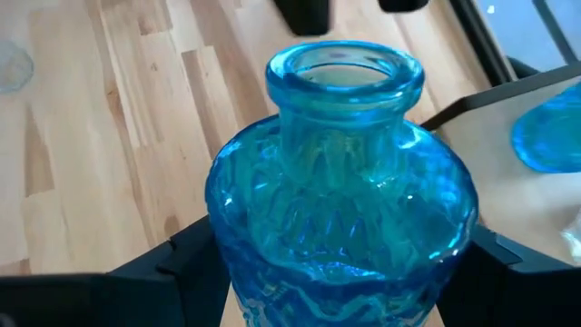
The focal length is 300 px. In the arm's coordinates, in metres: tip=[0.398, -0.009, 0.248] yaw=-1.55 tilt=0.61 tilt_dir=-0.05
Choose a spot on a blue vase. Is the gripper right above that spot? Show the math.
Blue vase: at (341, 218)
Where the gripper would land: (324, 213)
Gap right in the picture ≈ -0.003 m
Gap up in the picture ≈ -0.005 m
Picture right, in the arm's axes = (cos(yaw), sin(yaw)) = (cos(-1.55), sin(-1.55)) = (0.021, -1.000)
Picture up, in the arm's axes = (-sin(yaw), cos(yaw)) = (1.000, 0.021)
Move = gap right × picture right + gap up × picture up = -0.003 × (0.021, -1.000) + (-0.005) × (1.000, 0.021) = (-0.005, 0.003) m
New position = tip + move = (0.398, -0.009) + (-0.005, 0.003) = (0.393, -0.006) m
Length of the move = √((-0.005)² + 0.003²) = 0.006 m
Lined up (within 0.02 m)? 0.006 < 0.02, so yes
